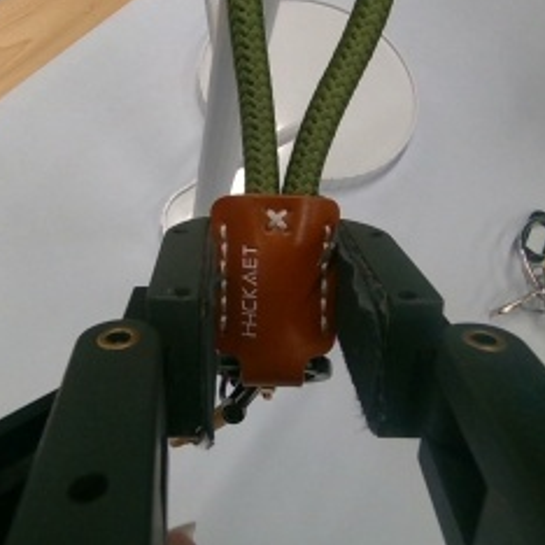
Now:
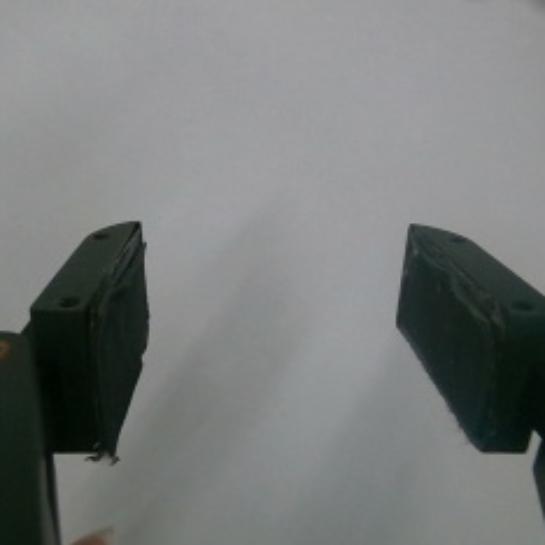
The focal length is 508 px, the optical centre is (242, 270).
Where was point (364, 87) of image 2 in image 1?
hidden
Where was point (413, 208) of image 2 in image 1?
hidden
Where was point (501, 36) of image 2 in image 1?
hidden
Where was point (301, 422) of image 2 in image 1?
out of view
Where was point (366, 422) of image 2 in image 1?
out of view
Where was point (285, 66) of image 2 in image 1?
hidden
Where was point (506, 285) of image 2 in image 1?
on the gripper
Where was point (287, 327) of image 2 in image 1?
out of view
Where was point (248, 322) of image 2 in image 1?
out of view
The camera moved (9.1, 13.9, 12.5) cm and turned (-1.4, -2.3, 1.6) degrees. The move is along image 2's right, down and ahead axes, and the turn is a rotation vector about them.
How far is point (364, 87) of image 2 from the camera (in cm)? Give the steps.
Same point in image 1: hidden, so can't triangulate
Depth ≈ 19.2 cm
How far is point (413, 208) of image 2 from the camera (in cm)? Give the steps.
Same point in image 1: hidden, so can't triangulate
Depth ≈ 17.7 cm
